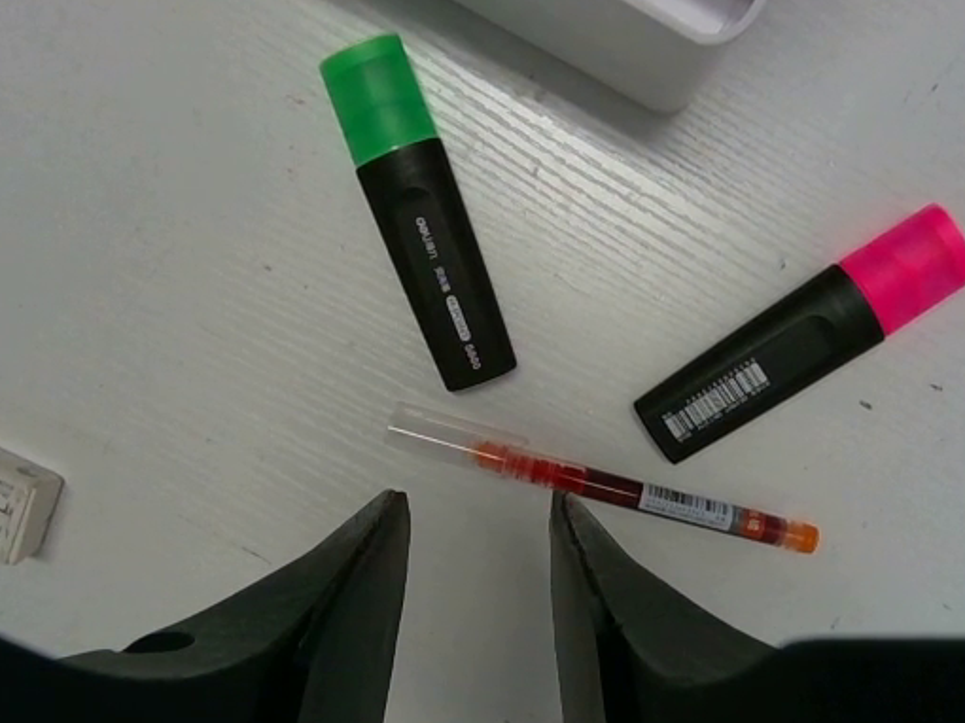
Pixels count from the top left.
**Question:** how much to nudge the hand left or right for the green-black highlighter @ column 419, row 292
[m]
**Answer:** 0.022 to the left

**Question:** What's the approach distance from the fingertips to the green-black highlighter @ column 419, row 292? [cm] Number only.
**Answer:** 9.3

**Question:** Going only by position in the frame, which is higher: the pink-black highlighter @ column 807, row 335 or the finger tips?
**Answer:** The pink-black highlighter @ column 807, row 335

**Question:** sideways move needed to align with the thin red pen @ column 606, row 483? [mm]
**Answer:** 37 to the right

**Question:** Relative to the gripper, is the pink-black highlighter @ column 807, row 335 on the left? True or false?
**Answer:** False

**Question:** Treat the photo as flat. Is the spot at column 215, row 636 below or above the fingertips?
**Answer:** Below

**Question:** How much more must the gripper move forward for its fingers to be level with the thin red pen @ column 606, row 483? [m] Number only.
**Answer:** 0.054

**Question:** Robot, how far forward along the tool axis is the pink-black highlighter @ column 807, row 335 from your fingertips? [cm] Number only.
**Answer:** 7.7

